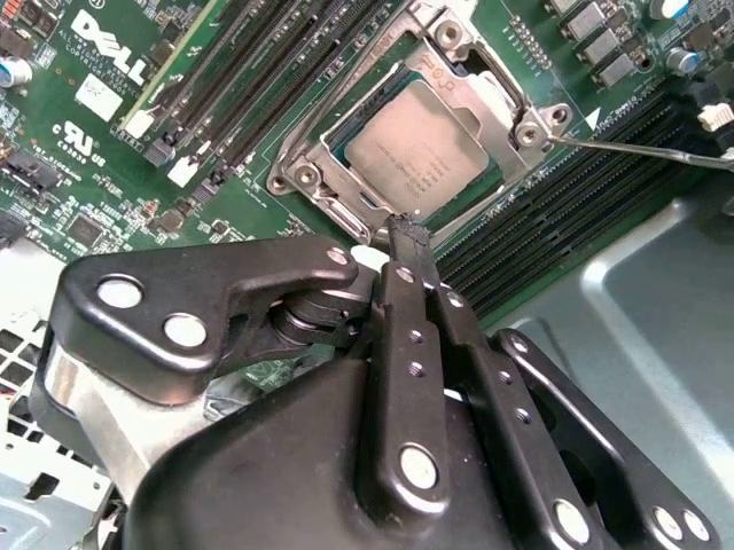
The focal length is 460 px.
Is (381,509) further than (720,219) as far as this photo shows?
No

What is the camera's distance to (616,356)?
0.539 ft

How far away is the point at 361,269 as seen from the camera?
0.12 meters

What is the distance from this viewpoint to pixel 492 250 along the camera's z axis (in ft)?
0.64

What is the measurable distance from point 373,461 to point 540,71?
0.15m

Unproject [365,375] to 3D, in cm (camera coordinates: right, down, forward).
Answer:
(0.0, 2.0, 8.6)

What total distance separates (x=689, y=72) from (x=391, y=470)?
172mm

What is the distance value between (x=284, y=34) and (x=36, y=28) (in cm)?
8.2

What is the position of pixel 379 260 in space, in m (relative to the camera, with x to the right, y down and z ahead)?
(0.004, -0.003, 0.134)

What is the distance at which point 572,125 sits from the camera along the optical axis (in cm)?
17.0

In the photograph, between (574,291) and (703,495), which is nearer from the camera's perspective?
(703,495)

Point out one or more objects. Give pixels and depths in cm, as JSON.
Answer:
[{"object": "cpu cover", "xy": [442, 63], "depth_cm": 14.2}, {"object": "thin locking lever", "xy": [642, 150], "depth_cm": 14.1}]

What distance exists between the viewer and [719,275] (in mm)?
161

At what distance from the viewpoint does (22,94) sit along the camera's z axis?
0.526ft

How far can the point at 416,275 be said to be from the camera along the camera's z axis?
12.7 centimetres

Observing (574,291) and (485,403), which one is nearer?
(485,403)

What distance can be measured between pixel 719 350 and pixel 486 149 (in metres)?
0.10

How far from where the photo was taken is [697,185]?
0.604 ft
